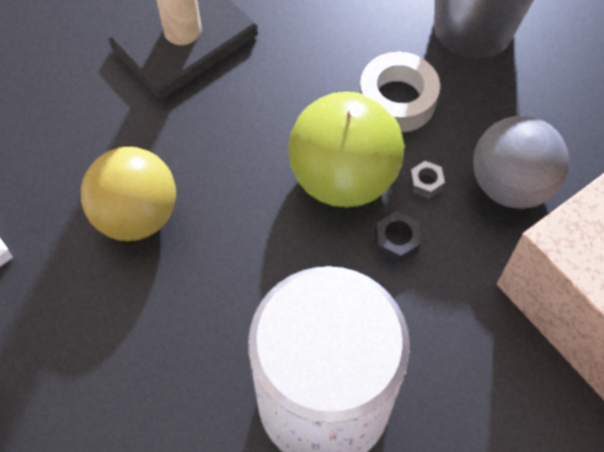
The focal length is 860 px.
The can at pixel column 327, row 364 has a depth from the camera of 392 millimeters.
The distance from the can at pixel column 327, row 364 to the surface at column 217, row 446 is 125 millimeters.
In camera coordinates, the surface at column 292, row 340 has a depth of 397 millimeters.
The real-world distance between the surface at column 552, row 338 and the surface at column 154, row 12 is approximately 343 millimeters.
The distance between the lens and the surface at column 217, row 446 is 485 millimeters.
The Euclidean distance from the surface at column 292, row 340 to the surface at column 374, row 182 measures 144 millimeters.
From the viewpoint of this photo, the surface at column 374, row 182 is 508 millimeters away.
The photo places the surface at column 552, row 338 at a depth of 505 millimeters.
